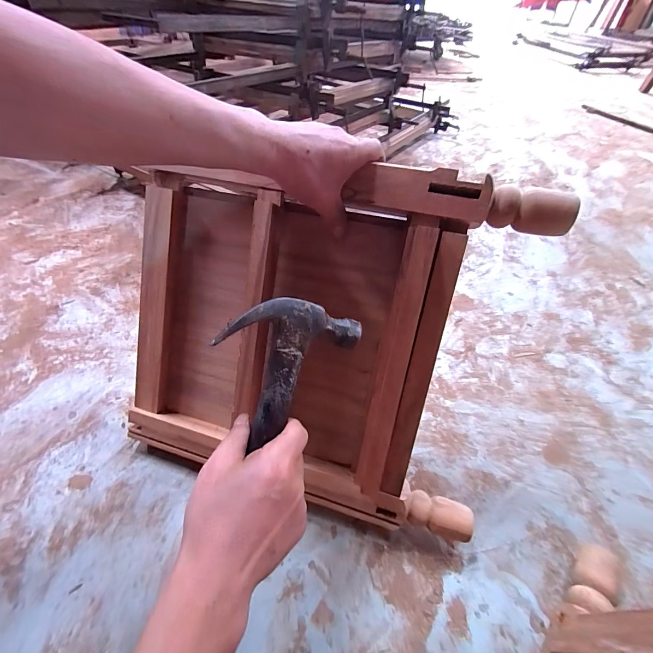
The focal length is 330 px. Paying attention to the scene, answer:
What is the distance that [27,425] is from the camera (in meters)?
0.518

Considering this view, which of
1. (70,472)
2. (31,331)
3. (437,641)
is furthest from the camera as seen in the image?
(31,331)

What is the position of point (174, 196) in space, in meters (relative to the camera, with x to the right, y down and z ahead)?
(-0.195, -0.167, 0.420)

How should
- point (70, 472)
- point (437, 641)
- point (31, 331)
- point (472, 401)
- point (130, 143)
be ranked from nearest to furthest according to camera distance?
point (130, 143)
point (437, 641)
point (70, 472)
point (472, 401)
point (31, 331)

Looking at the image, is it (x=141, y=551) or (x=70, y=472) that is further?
(x=70, y=472)

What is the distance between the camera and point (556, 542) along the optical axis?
16.79 inches

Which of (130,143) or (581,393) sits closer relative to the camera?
(130,143)

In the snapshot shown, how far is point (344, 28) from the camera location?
866mm

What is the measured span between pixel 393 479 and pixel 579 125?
210.5 cm

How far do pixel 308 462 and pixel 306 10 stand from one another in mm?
969

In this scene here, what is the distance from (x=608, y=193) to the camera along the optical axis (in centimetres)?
113.9

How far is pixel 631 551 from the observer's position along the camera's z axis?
42.4cm

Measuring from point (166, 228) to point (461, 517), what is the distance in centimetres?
52.3

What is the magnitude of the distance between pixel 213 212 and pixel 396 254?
23.7cm

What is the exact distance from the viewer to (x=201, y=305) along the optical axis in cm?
45.4

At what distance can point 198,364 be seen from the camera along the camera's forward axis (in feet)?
1.543

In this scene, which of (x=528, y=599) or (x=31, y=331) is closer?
(x=528, y=599)

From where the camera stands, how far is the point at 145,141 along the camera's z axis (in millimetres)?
238

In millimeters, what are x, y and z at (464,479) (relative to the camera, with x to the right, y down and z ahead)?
(204, 226, 483)

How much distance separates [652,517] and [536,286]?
0.498m

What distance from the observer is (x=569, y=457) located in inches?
19.92

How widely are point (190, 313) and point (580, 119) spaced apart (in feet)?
7.330

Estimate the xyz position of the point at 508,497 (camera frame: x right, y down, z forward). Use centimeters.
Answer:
(25.9, 24.4, 46.6)
